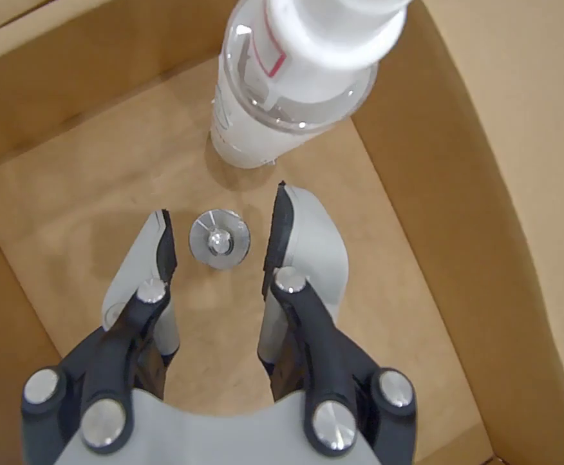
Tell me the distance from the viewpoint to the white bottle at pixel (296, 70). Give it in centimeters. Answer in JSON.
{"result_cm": 6}
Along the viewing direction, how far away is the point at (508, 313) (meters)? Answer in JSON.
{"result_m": 0.16}
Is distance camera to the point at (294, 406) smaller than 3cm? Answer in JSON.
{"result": false}
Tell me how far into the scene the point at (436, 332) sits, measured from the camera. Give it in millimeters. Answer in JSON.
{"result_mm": 207}
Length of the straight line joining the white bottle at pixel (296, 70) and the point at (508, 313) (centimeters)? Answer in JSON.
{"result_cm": 16}
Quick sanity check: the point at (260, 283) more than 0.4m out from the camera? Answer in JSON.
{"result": false}
